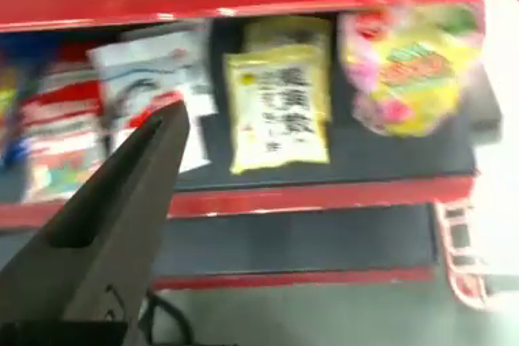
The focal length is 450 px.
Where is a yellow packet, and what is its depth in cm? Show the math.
Position in the image: (275, 75)
Edges: (230, 111), (319, 105)
Span in the image = √((319 - 230)² + (111 - 105)²) = 89 px
Actual span ≈ 12.8 cm
Depth = focal length × actual span / span in the image = 450 × 12.8 / 89 = 64.7 cm
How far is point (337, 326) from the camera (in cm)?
101.1
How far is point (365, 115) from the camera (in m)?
0.625
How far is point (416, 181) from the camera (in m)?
0.621
